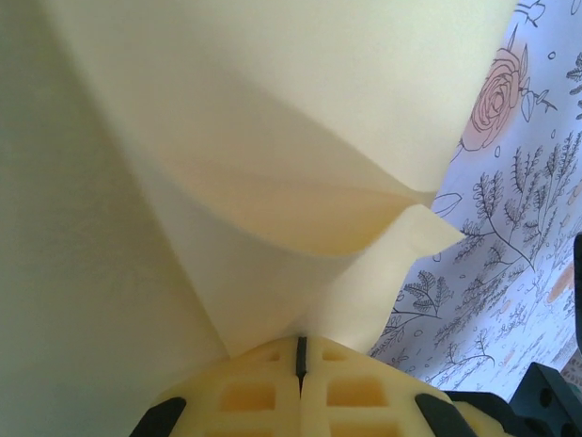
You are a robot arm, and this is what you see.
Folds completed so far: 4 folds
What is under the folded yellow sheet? a floral-patterned surface
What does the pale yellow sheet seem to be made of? paper
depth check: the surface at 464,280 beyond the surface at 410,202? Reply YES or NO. YES
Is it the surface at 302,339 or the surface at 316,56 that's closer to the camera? the surface at 316,56
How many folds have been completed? 4 folds have been completed.
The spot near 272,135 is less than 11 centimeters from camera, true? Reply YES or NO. YES
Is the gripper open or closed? The gripper is closed, or very nearly so.
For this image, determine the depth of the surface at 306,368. ~7 centimeters
